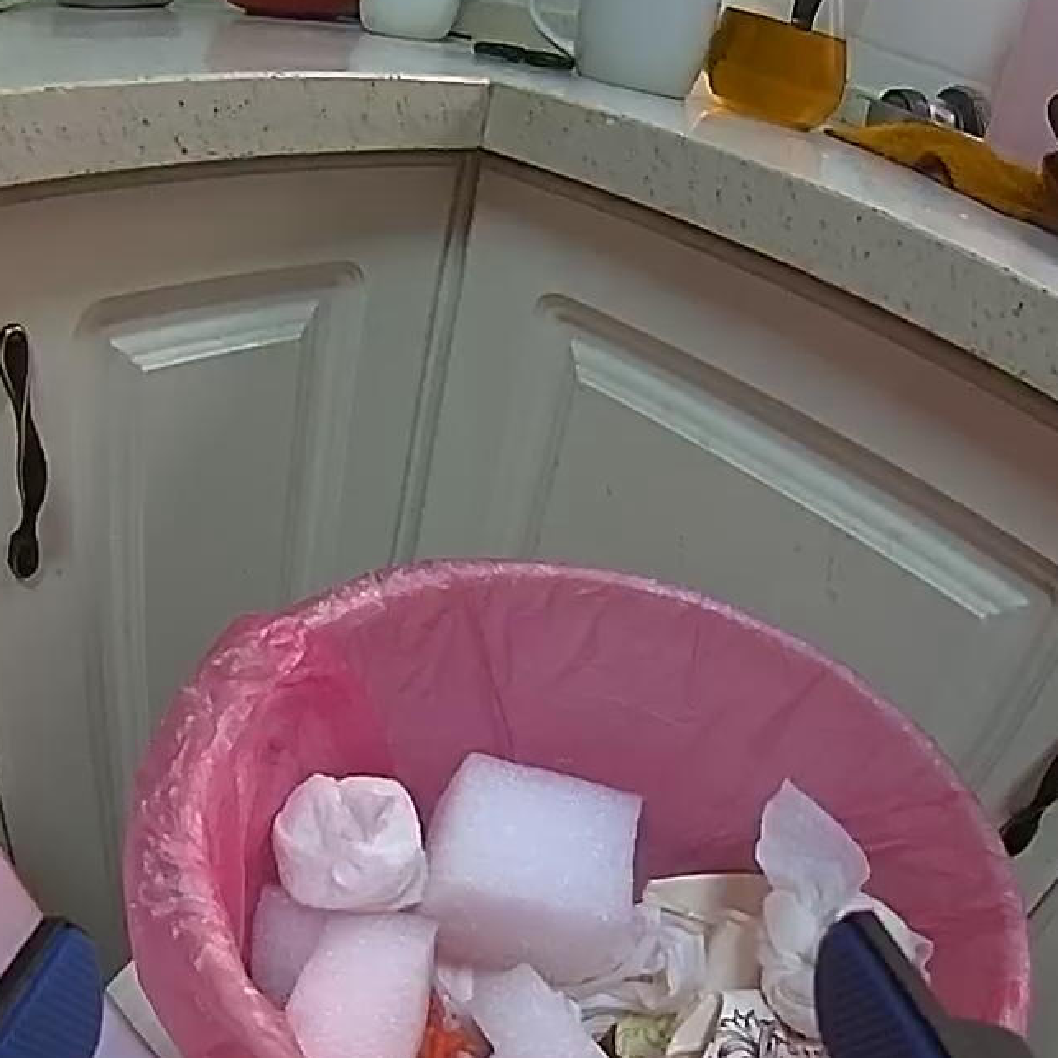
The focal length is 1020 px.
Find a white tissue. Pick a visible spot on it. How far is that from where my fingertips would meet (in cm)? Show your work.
Where the fingertips would meet: pixel (457, 928), depth ≈ 13.1 cm
White tissue: pixel (349, 846), depth ≈ 30.3 cm
Ahead = object depth - fingertip depth = 30.3 - 13.1 = 17.2 cm
Right of the fingertips ≈ -3.3 cm
Down from the fingertips ≈ 2.1 cm
Distance = sqrt(ahead^2 + right^2 + down^2) = sqrt(17.2^2 + (-3.3)^2 + 2.1^2) = 17.6 cm
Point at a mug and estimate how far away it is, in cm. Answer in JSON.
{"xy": [642, 30], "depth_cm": 53.4}
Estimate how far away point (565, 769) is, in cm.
39.0
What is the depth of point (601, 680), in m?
0.365
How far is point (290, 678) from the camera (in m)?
0.279
